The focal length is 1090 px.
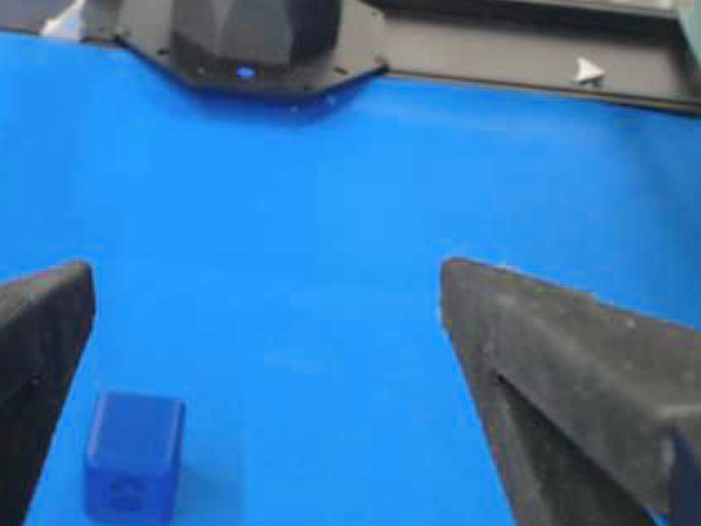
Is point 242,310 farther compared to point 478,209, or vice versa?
point 478,209

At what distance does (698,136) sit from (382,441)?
1.322 ft

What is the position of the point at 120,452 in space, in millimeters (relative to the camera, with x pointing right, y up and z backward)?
(-88, -73, -419)

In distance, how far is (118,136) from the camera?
0.678 metres

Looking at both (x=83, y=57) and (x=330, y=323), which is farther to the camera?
(x=83, y=57)

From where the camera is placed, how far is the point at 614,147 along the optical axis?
0.766 metres

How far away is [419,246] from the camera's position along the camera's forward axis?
0.641 meters

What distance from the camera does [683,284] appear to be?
0.654 metres

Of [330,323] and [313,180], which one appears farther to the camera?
[313,180]

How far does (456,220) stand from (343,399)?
0.176 meters

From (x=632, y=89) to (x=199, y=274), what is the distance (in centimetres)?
41.0

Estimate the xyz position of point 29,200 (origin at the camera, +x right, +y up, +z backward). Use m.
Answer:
(-0.182, 0.035, -0.611)

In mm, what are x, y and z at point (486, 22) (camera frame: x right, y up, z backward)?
(111, 197, -900)

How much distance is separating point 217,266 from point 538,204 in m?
0.220

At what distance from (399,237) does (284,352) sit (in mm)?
126

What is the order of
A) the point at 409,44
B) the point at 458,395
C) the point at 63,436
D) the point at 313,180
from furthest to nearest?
the point at 409,44
the point at 313,180
the point at 458,395
the point at 63,436

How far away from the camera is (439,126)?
2.458 feet

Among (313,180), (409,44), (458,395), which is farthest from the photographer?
(409,44)

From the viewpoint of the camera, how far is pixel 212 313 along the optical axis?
1.852 feet

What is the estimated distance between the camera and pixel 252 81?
2.404 ft

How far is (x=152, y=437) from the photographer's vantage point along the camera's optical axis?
1.395 feet

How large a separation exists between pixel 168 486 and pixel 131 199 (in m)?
0.242

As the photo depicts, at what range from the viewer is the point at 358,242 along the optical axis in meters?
0.634
